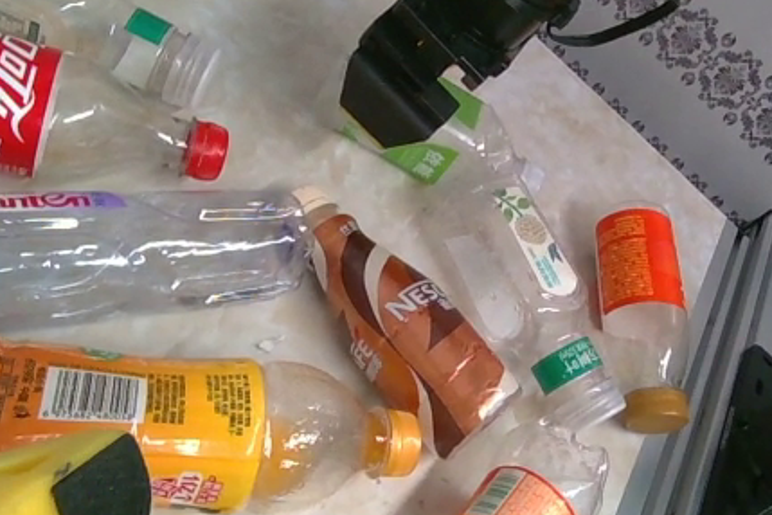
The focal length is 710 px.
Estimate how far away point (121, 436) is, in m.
0.09
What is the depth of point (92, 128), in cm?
33.0
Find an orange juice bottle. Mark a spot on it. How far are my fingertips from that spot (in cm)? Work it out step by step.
Where the fingertips would meet: pixel (496, 471), depth ~ 9.4 cm
Orange juice bottle: pixel (236, 433), depth ~ 26.8 cm
Ahead = object depth - fingertip depth = 26.8 - 9.4 = 17.4 cm
Right of the fingertips ~ -9.7 cm
Down from the fingertips ~ 4.9 cm
Distance = sqrt(ahead**2 + right**2 + down**2) = sqrt(17.4**2 + (-9.7)**2 + 4.9**2) = 20.5 cm
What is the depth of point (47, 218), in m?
0.28
